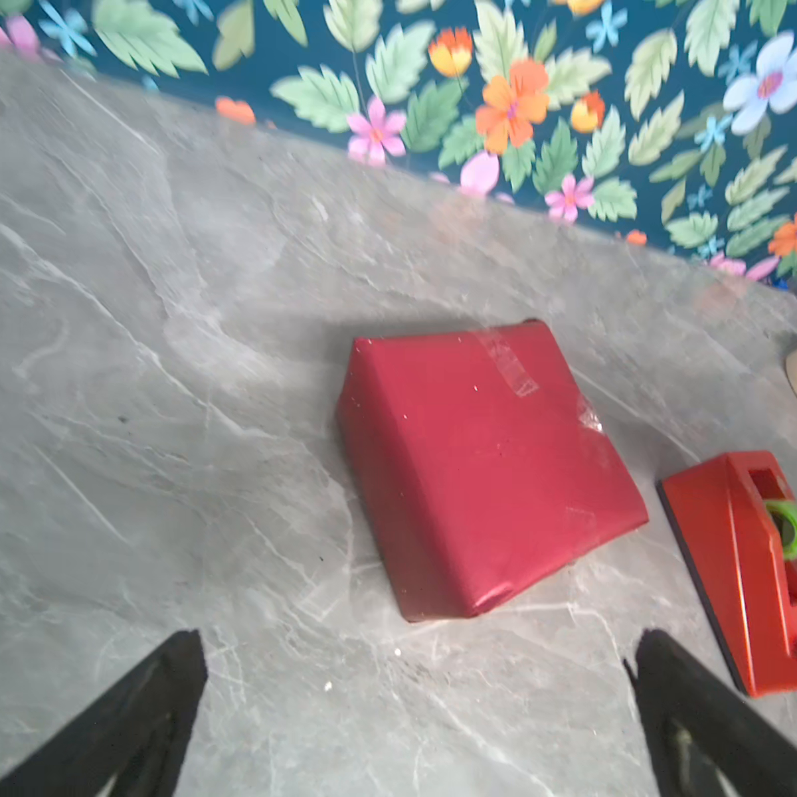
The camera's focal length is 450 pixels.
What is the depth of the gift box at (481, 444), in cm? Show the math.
Physical size ≈ 13.0 cm
Endpoints: (442, 334), (531, 583)
Size in the image = √((531 - 442)² + (583 - 334)²) = 264 px
Distance = focal length × physical size / size in the image = 450 × 13.0 / 264 = 22.2 cm
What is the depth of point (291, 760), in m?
0.207
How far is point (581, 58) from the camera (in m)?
0.422
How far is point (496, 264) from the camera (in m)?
0.438
